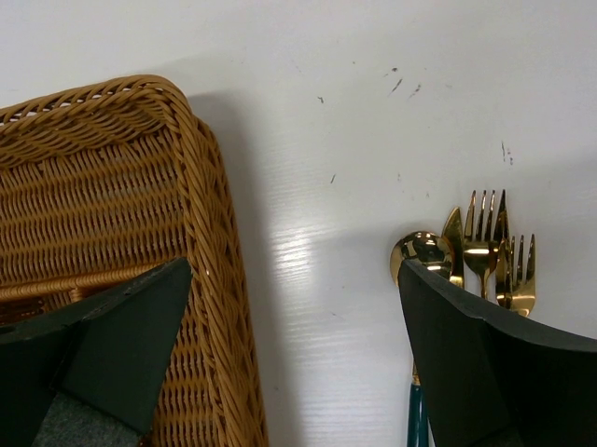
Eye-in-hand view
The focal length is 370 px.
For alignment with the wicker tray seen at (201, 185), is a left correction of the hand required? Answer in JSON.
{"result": true}
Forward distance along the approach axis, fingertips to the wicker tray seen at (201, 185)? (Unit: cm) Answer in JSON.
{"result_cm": 7.9}
